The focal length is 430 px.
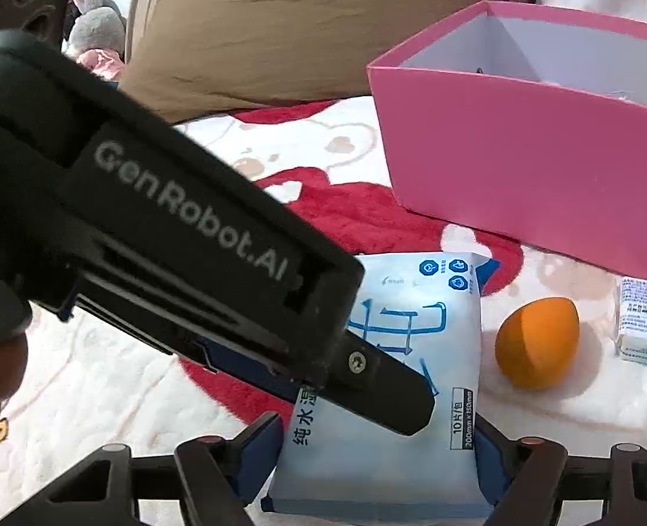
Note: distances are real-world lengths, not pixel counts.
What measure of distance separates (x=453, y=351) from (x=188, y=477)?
8.7cm

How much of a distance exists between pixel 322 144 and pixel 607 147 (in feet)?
0.93

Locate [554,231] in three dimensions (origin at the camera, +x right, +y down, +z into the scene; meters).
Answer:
(0.137, -0.022, 0.236)

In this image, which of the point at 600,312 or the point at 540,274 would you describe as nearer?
the point at 600,312

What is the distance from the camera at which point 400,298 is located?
0.15 metres

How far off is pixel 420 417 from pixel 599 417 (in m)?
0.12

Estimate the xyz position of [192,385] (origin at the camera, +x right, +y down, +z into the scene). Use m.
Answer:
(-0.076, 0.068, 0.236)

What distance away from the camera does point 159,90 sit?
57.3 centimetres

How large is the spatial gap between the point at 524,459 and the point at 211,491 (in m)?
0.07

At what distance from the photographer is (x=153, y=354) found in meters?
0.27

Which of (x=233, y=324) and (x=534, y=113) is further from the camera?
(x=534, y=113)

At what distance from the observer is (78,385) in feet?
0.86

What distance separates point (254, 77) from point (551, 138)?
408mm

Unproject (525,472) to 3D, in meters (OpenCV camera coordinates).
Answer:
(0.038, 0.040, 0.070)

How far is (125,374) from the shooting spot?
0.848ft

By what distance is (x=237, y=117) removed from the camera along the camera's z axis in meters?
0.54

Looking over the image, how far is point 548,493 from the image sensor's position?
61mm

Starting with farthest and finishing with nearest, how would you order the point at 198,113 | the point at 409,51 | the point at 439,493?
the point at 198,113 > the point at 409,51 > the point at 439,493

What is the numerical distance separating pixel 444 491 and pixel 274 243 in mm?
81

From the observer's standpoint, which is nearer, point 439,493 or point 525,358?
point 439,493

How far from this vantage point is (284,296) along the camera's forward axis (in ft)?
0.23

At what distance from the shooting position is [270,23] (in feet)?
1.58

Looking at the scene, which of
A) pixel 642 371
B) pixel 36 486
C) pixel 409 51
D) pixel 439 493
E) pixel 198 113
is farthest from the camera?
pixel 198 113
